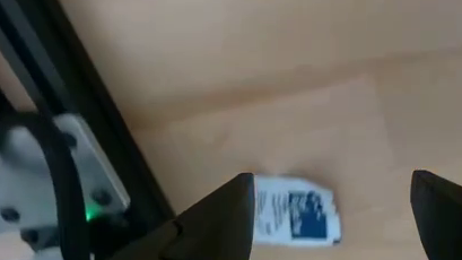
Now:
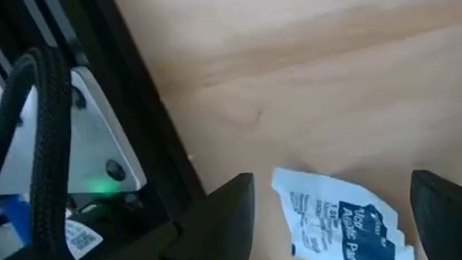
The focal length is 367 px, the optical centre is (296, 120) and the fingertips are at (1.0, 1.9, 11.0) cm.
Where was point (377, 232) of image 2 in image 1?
[315, 209]
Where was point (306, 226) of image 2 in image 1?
[263, 215]
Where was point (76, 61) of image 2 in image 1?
[63, 108]
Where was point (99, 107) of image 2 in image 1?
[92, 145]
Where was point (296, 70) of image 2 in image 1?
[252, 106]
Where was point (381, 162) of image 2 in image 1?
[314, 160]
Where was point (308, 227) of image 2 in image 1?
[264, 215]
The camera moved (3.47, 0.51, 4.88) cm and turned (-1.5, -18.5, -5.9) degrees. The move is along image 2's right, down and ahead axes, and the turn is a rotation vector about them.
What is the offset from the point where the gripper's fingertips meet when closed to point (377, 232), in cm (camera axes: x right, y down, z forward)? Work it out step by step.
Same point in image 1: (315, 209)
Lens distortion: small
With the camera's turn undone = (315, 209) rotated by (1.5, 18.5, 5.9) degrees = (430, 212)
Parallax in x = 430 − 377 = 53 px
Pixels from centre = 430 − 296 = 134 px
Depth = (focal length × move right − pixels from centre × move ahead) ÷ parallax = (367 × 3.47 − 134 × 4.88) ÷ 53 = (1273.49 − 653.92) ÷ 53 = 619.57 ÷ 53 = 11.7 cm
Right of the camera = (x − centre x) × depth ÷ focal length = (377 − 296) × 11.7 ÷ 367 = 2.6 cm
Down from the camera = (y − centre y) × depth ÷ focal length = (232 − 120) × 11.7 ÷ 367 = 3.6 cm
Offset = (right, down, depth) − fingertips = (2.6, 3.6, 11.7) − (1.0, 1.9, 11.0) = (1.6, 1.7, 0.7) cm
If I closed now, would that point be between the fingertips? maybe
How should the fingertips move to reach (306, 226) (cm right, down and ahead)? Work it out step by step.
Same point in image 1: (263, 215)
Lens distortion: small
With the camera's turn undone = (263, 215) rotated by (1.5, 18.5, 5.9) degrees = (373, 209)
Parallax in x = 373 − 306 = 67 px
Pixels from centre = 373 − 296 = 77 px
Depth = (focal length × move right − pixels from centre × move ahead) ÷ parallax = (367 × 3.47 − 77 × 4.88) ÷ 67 = (1273.49 − 375.76) ÷ 67 = 897.73 ÷ 67 = 13.4 cm
Right of the camera = (x − centre x) × depth ÷ focal length = (306 − 296) × 13.4 ÷ 367 = 0.4 cm
Down from the camera = (y − centre y) × depth ÷ focal length = (226 − 120) × 13.4 ÷ 367 = 3.9 cm
Offset = (right, down, depth) − fingertips = (0.4, 3.9, 13.4) − (1.0, 1.9, 11.0) = (-0.6, 2.0, 2.4) cm
If I closed now, would that point be between the fingertips? no
